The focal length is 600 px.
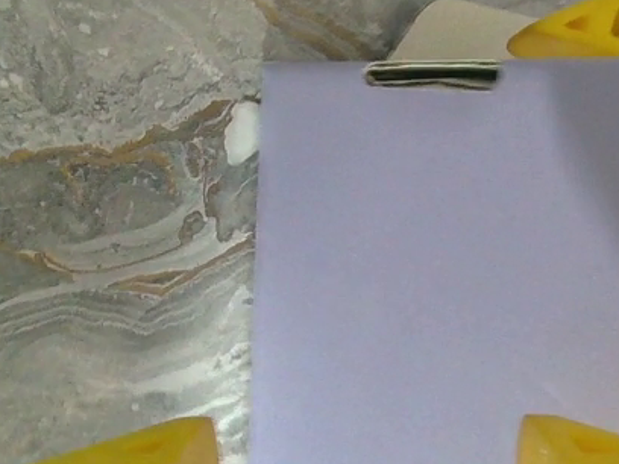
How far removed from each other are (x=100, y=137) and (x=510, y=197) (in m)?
0.106

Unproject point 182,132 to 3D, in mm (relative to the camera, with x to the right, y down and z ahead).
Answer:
(-36, -28, 173)

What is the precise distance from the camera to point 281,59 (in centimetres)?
18.5

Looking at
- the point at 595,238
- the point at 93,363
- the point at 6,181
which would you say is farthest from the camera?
the point at 93,363

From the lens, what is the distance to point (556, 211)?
0.385 ft

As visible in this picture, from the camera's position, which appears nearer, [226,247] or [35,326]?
[35,326]

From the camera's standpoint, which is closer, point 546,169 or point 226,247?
point 546,169

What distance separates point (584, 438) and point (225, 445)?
0.486 ft

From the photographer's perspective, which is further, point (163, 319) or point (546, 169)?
point (163, 319)

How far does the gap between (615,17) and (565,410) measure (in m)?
0.108

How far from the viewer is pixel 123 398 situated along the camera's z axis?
18.0 centimetres

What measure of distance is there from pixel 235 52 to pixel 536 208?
10.1cm

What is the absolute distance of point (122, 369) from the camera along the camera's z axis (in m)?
0.178

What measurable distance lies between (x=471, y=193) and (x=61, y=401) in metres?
0.125

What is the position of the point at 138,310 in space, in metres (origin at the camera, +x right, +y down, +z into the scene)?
(-0.049, 0.023, 0.177)

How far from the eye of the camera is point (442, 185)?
13.2cm

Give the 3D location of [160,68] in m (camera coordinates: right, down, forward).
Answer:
(-0.041, -0.045, 0.166)

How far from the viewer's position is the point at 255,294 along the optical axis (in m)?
0.193

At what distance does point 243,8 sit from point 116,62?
4.1cm

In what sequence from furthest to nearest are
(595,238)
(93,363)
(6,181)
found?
(93,363) → (6,181) → (595,238)

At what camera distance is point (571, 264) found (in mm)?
121

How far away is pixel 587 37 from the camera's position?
0.154 meters

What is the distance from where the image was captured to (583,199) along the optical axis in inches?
4.46
